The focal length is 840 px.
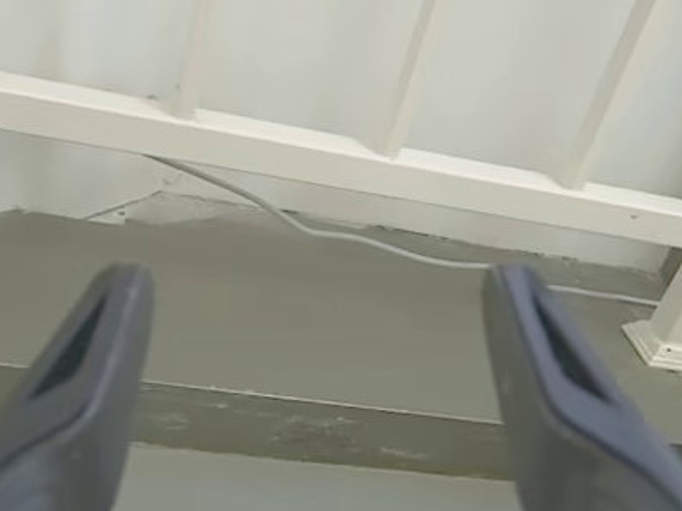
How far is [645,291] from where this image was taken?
106.2 cm

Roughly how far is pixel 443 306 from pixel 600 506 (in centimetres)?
84.4

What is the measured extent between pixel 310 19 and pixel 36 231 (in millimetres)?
380

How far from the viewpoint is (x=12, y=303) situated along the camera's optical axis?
0.727 metres

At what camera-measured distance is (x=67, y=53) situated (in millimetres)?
805

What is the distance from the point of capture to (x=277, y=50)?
950 millimetres

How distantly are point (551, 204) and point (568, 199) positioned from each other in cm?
1.6

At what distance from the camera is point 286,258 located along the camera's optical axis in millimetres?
914

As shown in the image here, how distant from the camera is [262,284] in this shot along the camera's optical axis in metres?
0.857

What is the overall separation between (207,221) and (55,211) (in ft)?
0.543

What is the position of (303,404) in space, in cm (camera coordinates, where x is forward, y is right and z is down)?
(73.0, -3.4, 12.9)

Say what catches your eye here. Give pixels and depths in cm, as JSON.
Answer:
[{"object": "white railing", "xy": [393, 171], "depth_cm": 76.2}]

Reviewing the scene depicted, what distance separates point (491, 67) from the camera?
1.001 meters

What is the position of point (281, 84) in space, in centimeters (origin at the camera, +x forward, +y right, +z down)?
(97.2, -7.1, -20.0)

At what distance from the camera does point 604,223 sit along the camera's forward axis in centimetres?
83.2
